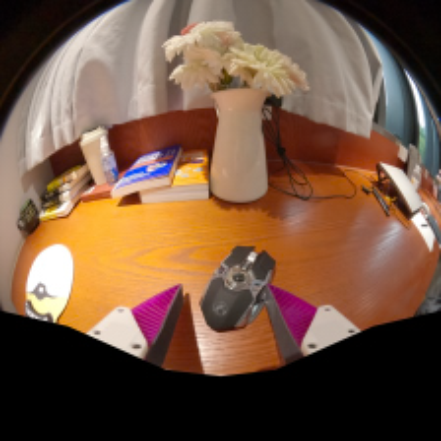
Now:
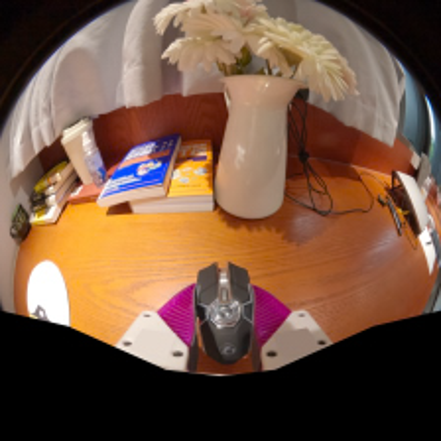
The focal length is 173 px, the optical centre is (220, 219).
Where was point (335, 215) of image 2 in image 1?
[317, 200]
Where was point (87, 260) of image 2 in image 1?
[98, 239]
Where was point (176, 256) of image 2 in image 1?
[177, 230]
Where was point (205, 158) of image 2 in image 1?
[202, 161]
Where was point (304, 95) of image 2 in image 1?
[275, 102]
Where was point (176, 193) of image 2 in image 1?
[178, 183]
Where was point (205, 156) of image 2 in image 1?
[202, 160]
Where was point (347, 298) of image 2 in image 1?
[335, 261]
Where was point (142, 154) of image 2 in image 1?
[150, 159]
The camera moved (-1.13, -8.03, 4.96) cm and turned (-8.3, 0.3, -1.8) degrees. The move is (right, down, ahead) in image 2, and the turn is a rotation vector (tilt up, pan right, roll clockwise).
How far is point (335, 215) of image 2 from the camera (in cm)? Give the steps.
In image 1: (317, 200)
Lens distortion: too large to triangulate
Depth ≈ 29.7 cm
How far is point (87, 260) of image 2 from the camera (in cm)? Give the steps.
In image 1: (98, 239)
Lens distortion: too large to triangulate
Depth ≈ 22.7 cm
